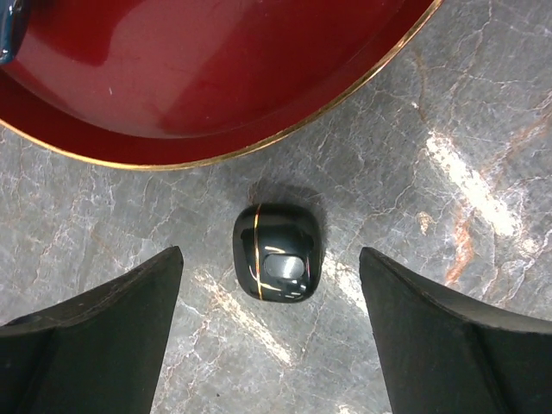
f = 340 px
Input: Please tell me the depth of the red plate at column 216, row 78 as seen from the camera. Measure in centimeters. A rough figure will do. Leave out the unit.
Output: 16
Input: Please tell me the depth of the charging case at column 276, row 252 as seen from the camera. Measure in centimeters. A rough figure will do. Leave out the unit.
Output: 16
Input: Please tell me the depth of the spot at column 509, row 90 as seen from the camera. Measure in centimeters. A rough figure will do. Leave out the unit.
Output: 14
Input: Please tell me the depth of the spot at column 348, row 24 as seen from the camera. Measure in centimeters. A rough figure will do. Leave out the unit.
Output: 14
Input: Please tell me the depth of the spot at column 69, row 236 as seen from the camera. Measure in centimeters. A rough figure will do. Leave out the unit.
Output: 22
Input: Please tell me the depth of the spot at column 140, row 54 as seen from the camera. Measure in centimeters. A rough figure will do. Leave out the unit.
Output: 16
